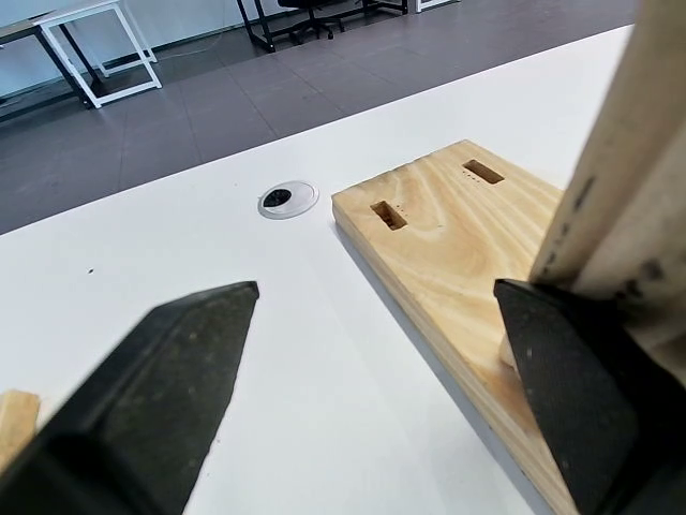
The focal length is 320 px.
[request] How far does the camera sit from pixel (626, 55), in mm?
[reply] 57 mm
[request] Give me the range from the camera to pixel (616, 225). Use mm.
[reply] 68 mm
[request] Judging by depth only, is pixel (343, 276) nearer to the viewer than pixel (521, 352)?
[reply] nope
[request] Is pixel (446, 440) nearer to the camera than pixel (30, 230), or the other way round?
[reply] pixel (446, 440)
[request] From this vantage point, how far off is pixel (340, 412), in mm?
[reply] 189 mm
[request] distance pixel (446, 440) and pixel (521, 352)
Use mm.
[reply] 113 mm
